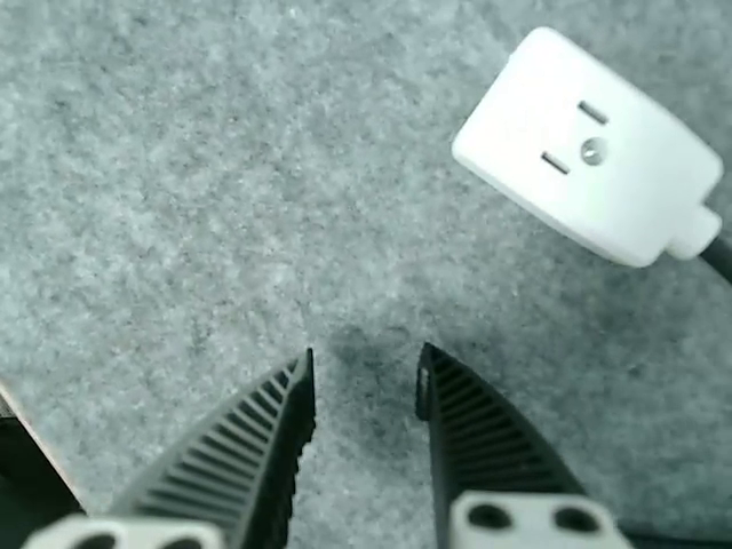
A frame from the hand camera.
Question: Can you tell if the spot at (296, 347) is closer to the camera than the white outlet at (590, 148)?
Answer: no

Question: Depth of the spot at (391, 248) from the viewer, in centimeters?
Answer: 12.4 centimeters

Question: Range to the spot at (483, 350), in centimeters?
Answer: 12.7 centimeters

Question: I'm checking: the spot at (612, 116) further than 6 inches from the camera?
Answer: no

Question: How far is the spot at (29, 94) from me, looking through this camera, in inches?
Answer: 4.8 inches

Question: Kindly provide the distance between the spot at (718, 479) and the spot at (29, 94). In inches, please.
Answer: 7.6 inches

